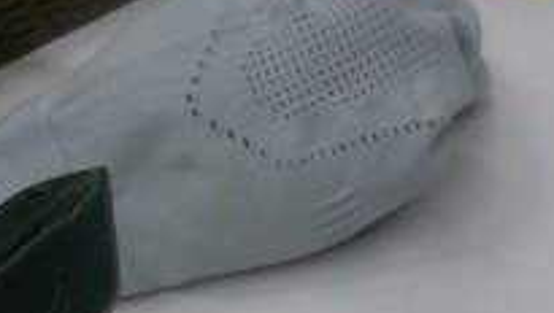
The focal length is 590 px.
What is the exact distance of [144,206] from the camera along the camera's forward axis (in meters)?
0.211

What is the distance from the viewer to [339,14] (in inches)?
7.89

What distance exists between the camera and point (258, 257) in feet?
0.730

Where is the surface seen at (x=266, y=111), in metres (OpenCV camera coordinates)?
(-0.003, -0.015, 0.199)

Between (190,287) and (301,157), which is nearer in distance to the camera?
(301,157)

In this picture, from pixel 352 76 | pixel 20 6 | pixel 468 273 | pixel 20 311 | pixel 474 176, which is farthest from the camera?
pixel 20 6

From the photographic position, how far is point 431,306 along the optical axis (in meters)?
0.214

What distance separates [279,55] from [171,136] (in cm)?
4.5

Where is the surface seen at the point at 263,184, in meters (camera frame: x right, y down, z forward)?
(-0.004, 0.010, 0.203)

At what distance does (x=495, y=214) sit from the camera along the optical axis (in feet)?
0.803

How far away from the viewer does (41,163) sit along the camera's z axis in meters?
0.212

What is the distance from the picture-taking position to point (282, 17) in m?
0.204

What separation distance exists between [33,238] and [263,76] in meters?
0.134

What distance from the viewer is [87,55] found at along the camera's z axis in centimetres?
43.1

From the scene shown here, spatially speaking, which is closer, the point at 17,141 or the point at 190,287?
the point at 17,141

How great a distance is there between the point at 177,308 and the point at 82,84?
9.1 cm

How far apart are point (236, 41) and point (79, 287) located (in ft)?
0.446

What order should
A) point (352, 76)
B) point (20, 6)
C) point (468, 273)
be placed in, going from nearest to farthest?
point (352, 76), point (468, 273), point (20, 6)

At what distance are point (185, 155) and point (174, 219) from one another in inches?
1.00

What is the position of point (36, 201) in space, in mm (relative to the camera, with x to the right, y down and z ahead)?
(-31, 6, 81)

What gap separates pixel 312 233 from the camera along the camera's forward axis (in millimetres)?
215

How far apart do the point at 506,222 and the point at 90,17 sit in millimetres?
364

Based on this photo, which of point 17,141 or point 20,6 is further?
point 20,6
